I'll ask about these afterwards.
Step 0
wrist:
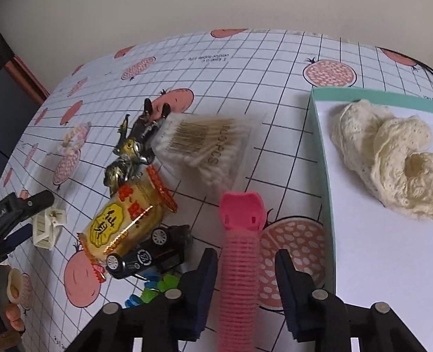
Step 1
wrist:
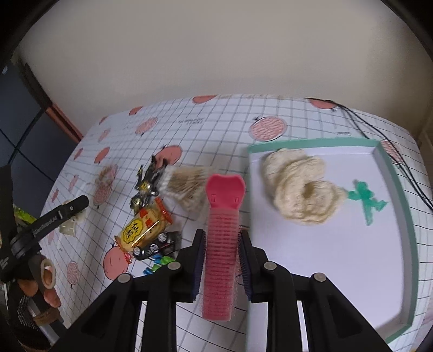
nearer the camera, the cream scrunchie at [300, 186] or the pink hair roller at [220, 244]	pink hair roller
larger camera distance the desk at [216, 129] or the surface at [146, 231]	desk at [216, 129]
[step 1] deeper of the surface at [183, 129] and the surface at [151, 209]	surface at [183, 129]
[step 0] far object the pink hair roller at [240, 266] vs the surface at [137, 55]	surface at [137, 55]
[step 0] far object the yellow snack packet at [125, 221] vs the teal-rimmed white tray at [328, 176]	yellow snack packet
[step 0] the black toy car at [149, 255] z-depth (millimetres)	126
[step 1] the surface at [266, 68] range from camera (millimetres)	300
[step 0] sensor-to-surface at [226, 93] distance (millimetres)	224
